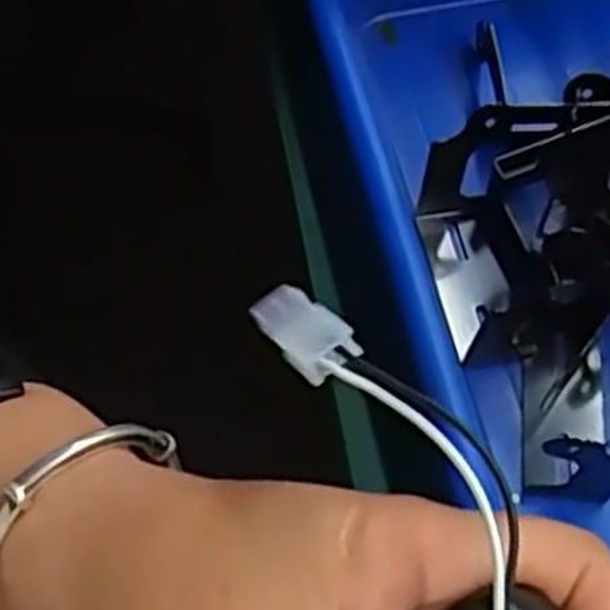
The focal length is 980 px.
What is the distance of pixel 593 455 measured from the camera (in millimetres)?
263

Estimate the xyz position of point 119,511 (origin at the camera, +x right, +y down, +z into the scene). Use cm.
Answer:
(-3.8, 4.2, 20.8)

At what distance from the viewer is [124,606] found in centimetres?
19.5

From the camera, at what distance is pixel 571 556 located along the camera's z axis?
0.200 metres

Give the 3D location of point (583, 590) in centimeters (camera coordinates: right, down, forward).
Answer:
(5.6, 5.7, 19.9)

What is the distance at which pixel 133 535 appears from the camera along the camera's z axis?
202 millimetres

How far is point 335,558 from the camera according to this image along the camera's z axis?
0.195 m

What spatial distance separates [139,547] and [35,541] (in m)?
0.032

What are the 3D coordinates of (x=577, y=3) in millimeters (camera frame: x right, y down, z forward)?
(114, -126, 401)

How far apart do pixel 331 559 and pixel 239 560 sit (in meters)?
0.018

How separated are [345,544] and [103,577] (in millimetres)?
49

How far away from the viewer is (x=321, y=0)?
36.0cm

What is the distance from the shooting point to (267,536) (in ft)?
0.651

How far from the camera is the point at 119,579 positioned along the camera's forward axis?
198mm

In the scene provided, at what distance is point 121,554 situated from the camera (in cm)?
20.1
